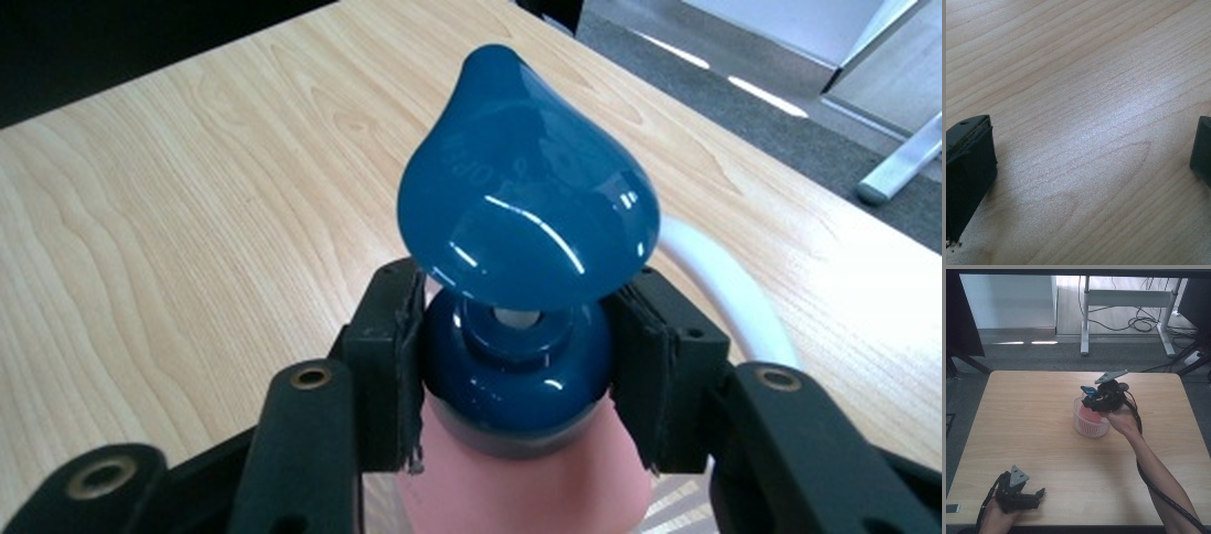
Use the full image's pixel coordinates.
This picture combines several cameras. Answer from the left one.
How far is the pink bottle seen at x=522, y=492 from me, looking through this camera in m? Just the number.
0.085

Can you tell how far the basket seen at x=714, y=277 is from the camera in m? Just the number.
0.104

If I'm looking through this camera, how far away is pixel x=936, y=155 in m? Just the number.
1.188

